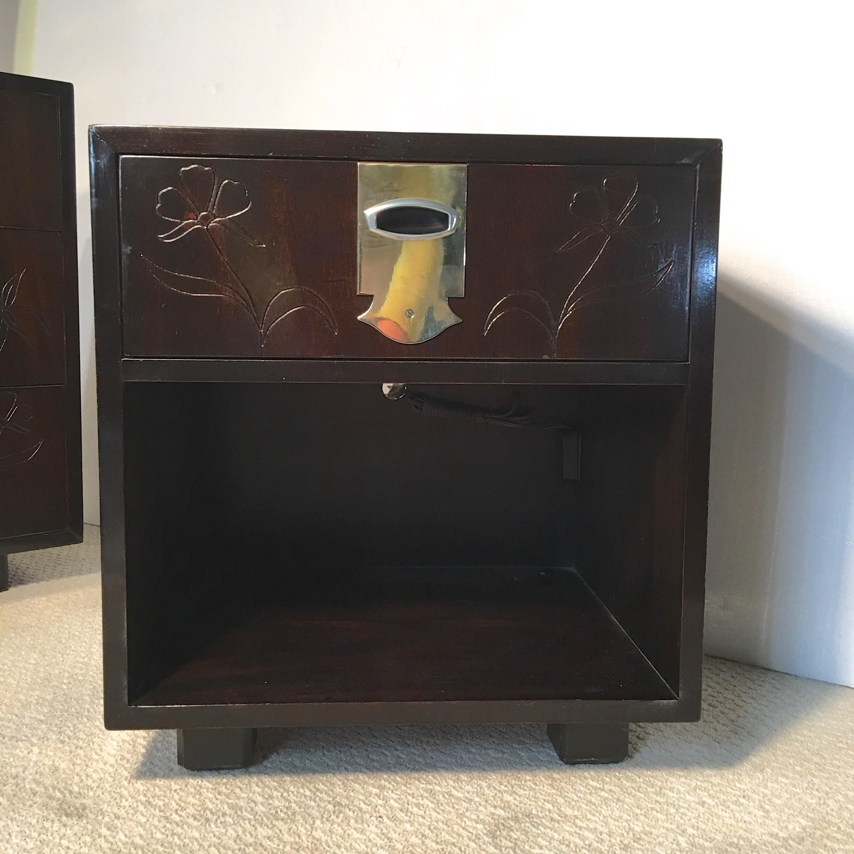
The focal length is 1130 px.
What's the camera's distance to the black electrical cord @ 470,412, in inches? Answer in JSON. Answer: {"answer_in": 51.1}
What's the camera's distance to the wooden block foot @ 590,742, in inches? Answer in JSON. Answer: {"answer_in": 40.5}
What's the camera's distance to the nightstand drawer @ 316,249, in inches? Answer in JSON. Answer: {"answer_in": 37.4}
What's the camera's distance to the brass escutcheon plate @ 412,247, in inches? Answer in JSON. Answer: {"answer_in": 37.5}
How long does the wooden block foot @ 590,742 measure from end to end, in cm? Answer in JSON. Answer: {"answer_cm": 6.9}
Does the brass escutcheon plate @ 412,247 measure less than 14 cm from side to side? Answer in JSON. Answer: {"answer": true}
